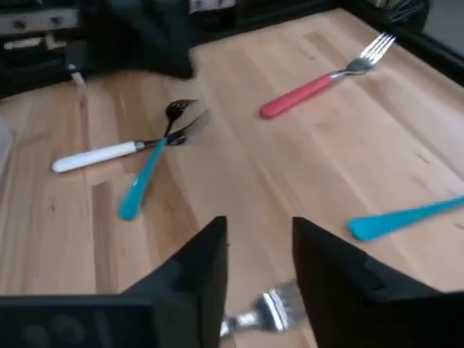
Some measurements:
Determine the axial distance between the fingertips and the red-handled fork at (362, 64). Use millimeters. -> Around 309 mm
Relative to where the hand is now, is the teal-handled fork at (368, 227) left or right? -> Right
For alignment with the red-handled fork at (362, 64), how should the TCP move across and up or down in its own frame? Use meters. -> Right: 0.146 m; up: 0.048 m
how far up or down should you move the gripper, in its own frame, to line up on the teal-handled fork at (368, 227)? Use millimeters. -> Down: 68 mm
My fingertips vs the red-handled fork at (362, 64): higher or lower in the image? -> Lower
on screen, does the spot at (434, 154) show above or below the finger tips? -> Above
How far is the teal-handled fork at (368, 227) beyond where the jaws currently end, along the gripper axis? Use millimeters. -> Around 117 mm
